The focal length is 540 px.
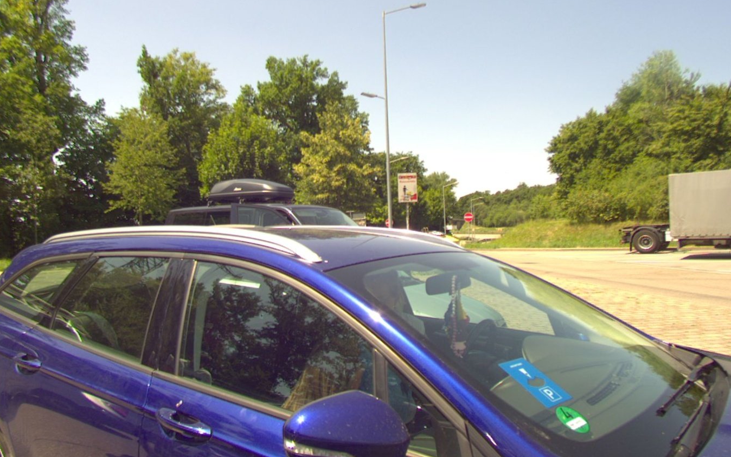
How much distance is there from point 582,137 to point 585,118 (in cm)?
306

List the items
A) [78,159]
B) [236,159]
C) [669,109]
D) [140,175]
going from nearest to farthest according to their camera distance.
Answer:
[140,175] → [236,159] → [78,159] → [669,109]

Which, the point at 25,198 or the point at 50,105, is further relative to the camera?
the point at 50,105

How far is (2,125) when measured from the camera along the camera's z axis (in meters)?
25.3

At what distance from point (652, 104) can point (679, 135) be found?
7.27m

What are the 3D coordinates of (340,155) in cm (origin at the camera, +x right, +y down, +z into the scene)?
(-118, -322, 2455)

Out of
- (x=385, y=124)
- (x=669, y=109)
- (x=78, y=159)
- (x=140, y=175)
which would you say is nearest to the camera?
(x=385, y=124)

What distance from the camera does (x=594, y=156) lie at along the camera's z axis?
48890 millimetres

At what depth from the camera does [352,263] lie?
2474 millimetres

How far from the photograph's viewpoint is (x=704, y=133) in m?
37.5

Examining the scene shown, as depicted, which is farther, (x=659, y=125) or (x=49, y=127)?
(x=659, y=125)

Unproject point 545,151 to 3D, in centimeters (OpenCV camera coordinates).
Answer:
(1646, -697, 5237)

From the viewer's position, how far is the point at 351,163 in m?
24.6

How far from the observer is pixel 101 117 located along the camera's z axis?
4108cm

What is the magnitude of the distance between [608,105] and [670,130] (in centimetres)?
1266

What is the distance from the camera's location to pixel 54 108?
34.3m

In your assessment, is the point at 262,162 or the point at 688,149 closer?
the point at 262,162

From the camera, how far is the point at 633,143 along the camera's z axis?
4737 centimetres

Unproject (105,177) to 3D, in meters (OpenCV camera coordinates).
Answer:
(-18.19, -3.45, 36.01)

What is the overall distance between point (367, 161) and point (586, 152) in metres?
30.3

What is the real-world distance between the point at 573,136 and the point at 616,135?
3.26m

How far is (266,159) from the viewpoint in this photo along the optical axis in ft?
113

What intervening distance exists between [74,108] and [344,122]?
842 inches
